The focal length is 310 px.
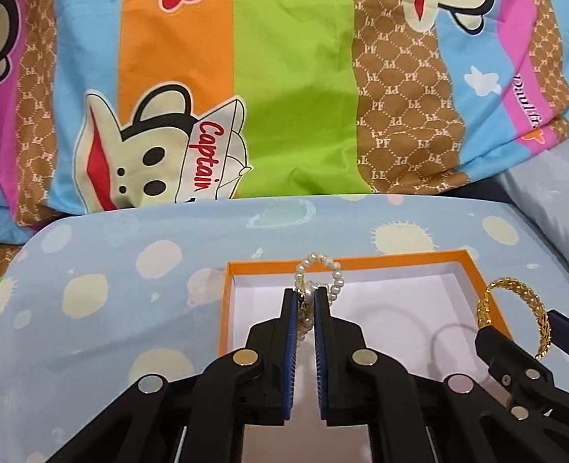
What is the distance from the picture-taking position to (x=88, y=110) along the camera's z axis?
0.28 m

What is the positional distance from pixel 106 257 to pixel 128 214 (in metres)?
0.06

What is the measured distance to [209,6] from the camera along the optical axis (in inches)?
11.23

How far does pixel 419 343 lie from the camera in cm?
21.4

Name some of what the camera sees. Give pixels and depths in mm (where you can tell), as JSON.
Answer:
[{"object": "white pearl bracelet", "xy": [320, 267]}, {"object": "bright striped cartoon-monkey quilt", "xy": [254, 40], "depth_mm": 307}, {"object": "light blue spotted cushion", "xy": [103, 293], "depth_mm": 245}, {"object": "open orange box", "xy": [355, 265], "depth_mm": 246}]

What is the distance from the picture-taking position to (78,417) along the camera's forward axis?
161 millimetres

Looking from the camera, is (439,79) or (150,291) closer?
(150,291)

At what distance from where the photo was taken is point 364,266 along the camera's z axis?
0.25 m

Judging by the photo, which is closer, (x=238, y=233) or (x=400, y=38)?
(x=238, y=233)

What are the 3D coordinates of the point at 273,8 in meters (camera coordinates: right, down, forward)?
(-0.018, -0.265, 0.301)

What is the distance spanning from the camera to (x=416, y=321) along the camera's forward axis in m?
0.23

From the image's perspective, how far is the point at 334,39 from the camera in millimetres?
314

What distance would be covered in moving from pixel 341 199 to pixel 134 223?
227mm

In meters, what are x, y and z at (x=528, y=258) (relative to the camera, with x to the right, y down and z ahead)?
(0.276, 0.034, 0.271)

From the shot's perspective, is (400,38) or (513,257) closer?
(513,257)

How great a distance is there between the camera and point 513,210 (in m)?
0.34

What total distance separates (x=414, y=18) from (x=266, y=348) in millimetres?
456

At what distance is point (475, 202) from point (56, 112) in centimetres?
55.6
